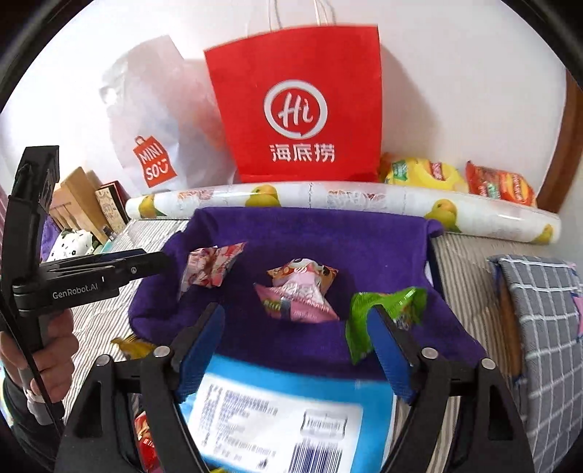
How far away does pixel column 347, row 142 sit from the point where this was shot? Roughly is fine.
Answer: 27 centimetres
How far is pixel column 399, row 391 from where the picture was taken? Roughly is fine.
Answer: 7 centimetres
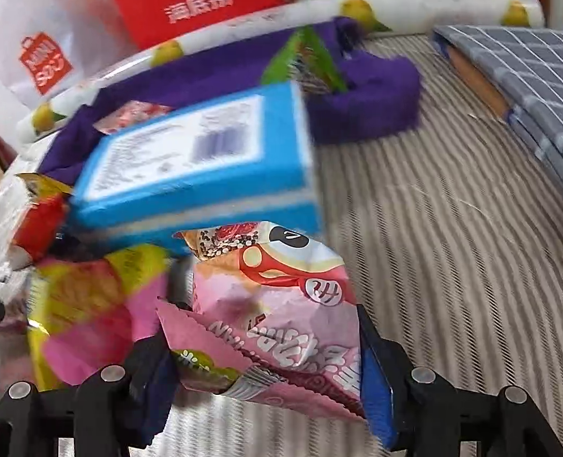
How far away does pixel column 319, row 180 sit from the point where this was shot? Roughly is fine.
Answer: 22 centimetres
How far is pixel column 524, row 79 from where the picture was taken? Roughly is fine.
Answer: 19 centimetres
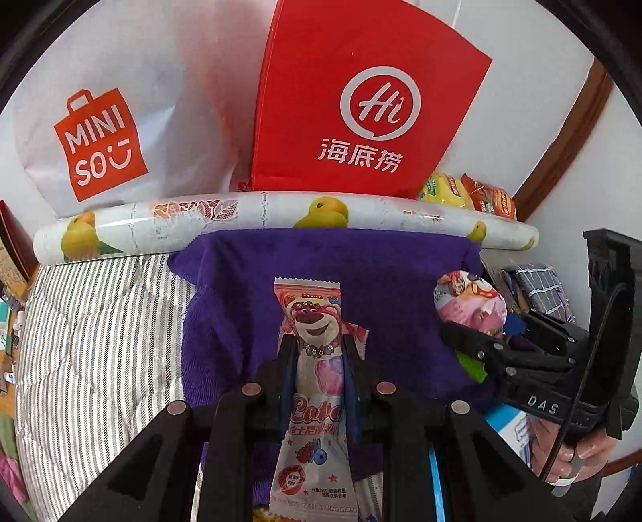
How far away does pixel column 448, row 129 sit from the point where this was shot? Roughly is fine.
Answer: 22 centimetres
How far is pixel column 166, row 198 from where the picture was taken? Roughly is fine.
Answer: 18 centimetres
